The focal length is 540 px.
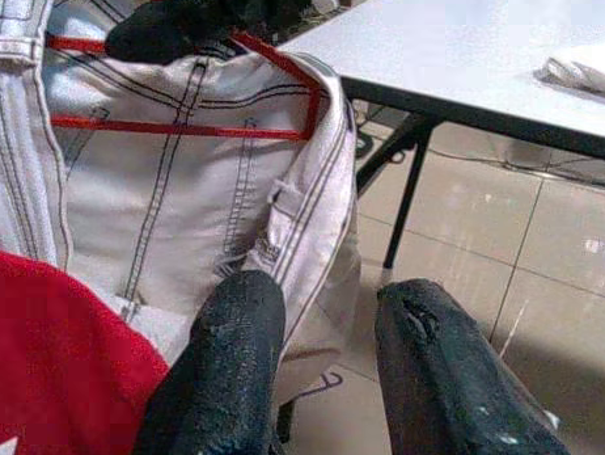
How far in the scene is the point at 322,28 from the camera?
63.0cm

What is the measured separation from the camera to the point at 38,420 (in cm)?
19.2

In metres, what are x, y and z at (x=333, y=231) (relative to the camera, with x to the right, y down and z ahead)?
(0.019, 0.003, 0.340)

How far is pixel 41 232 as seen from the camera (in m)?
0.291

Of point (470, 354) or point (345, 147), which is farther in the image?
point (345, 147)

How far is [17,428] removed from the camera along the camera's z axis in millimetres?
193

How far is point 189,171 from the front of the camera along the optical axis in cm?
36.5

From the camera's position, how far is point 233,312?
3.09 inches

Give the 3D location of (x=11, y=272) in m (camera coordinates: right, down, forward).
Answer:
(-0.090, 0.014, 0.162)

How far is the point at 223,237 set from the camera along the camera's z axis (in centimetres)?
38.9

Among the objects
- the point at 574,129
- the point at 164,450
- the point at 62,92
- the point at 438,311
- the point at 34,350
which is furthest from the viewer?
the point at 574,129

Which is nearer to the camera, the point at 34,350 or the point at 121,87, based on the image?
the point at 34,350

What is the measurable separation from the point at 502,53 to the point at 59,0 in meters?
0.455

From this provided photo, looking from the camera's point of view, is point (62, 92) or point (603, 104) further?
point (603, 104)

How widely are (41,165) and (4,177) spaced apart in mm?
23

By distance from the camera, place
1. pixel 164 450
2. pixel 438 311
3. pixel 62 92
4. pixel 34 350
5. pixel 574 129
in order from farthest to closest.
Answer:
pixel 574 129
pixel 62 92
pixel 34 350
pixel 438 311
pixel 164 450

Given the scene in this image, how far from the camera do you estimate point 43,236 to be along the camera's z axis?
11.50 inches

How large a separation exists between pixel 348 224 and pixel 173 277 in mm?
144

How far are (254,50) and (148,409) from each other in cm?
29.1

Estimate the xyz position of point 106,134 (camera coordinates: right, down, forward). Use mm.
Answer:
(-127, -60, 345)

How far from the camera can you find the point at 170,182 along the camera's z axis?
1.211ft

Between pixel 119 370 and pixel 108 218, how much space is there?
22.5 cm

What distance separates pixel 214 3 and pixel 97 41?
8.4 centimetres
